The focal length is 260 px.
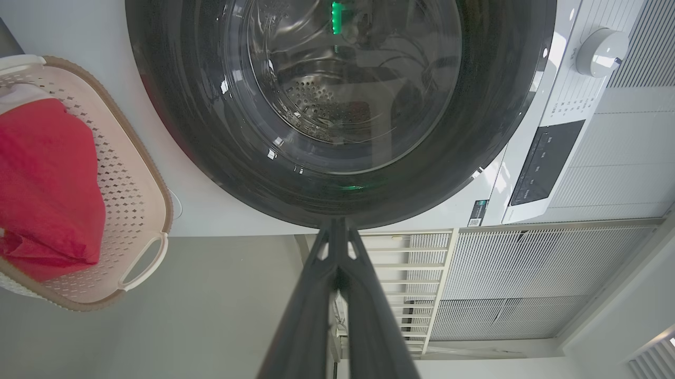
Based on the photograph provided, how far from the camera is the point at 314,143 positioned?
44.4 centimetres

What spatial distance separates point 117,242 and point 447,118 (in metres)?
0.56

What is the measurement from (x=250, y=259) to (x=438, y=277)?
5.087 ft

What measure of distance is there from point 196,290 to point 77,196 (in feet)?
1.58

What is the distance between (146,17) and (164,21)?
2.0cm

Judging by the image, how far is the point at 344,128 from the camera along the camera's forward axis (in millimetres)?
429

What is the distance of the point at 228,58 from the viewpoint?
0.35 meters

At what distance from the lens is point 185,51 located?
12.07 inches

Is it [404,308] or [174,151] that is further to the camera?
[404,308]

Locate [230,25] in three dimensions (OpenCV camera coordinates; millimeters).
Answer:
(-145, -239, 331)

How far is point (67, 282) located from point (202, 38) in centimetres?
39.1

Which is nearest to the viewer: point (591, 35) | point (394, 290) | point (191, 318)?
point (591, 35)

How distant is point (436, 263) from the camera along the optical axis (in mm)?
1955

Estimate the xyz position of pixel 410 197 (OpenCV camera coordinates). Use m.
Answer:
(0.117, -0.012, 0.420)

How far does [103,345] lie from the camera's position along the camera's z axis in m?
0.46

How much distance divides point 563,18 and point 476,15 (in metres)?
0.13

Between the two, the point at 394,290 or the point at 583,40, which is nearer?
the point at 583,40

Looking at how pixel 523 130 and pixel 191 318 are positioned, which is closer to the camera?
pixel 523 130

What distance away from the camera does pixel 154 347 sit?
582 millimetres

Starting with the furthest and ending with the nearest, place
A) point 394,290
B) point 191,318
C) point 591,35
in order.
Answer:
point 394,290, point 191,318, point 591,35

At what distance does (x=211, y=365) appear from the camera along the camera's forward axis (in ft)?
2.58

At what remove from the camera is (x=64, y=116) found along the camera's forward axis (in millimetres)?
340

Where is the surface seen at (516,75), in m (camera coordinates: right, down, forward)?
(0.215, -0.158, 0.302)
